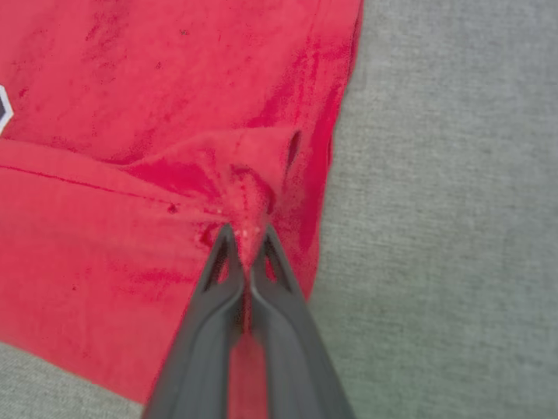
Give me the range from the camera to the spot at (426, 306). [centimeters]
13.1 centimeters.

Need depth of the spot at (152, 320) from the camera. [centimeters]
It's roughly 13.1 centimeters from the lens.

The spot at (519, 1) to the spot at (226, 86), how far? [centimeters]
My estimate is 12.9 centimeters.

How far is the spot at (226, 86) from where the picture was taken? [centimeters]
Approximately 15.5 centimeters.

